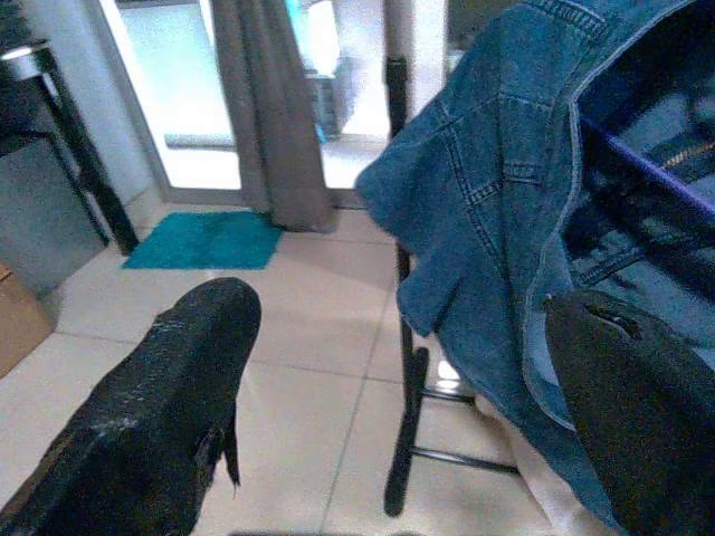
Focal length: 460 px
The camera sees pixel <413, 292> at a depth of 431 millimetres.
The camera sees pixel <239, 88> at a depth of 1111 millimetres.
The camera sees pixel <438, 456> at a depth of 843 millimetres.
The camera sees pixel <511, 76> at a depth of 293 millimetres.
